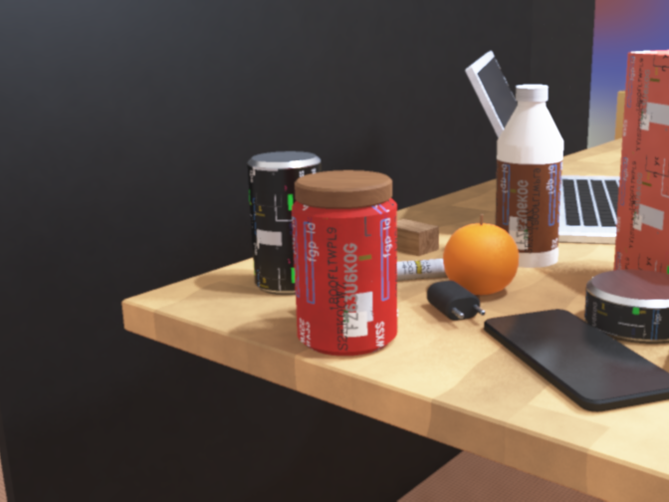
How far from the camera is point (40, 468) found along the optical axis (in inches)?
39.76

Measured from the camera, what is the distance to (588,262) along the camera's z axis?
0.826m

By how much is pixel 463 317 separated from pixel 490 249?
0.078 m

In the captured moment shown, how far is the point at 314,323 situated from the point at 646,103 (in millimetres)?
347

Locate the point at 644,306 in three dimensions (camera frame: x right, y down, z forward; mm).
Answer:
(231, 41, 612)

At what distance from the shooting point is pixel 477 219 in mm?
1006

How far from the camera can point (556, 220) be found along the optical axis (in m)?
0.812

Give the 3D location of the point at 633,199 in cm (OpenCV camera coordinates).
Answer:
(26.8, -4.6, 73.7)

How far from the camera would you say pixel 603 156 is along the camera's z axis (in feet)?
4.583

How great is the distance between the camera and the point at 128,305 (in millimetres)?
755

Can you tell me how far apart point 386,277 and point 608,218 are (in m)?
0.435

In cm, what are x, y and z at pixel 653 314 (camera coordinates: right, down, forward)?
(23.8, 4.7, 61.2)

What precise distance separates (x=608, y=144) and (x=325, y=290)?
106.9 centimetres

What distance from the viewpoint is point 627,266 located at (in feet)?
2.480

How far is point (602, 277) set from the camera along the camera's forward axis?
0.669 meters

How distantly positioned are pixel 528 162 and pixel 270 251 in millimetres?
259

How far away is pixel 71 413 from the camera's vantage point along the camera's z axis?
1031 millimetres
